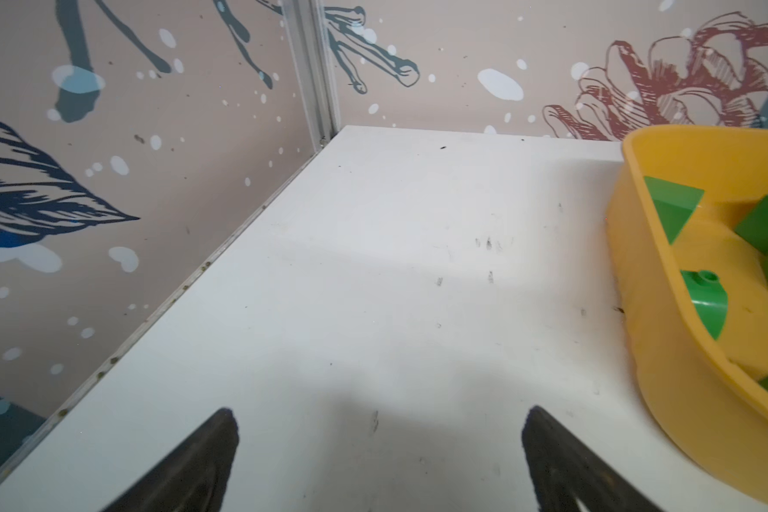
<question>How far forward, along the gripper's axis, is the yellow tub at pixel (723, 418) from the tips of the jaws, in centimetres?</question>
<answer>I'd say 1.1 cm.</answer>
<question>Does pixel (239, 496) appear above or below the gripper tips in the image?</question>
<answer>Pixel (239, 496) appears below the gripper tips in the image.</answer>
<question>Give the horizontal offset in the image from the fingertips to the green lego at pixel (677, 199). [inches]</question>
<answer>From here, 9.0 in right.</answer>
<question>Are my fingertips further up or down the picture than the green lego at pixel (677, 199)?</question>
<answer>The fingertips are further down in the picture.</answer>
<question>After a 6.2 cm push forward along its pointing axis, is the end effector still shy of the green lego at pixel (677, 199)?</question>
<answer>Yes</answer>
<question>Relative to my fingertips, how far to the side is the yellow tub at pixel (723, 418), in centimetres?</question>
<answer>Probably 13.5 cm right.</answer>
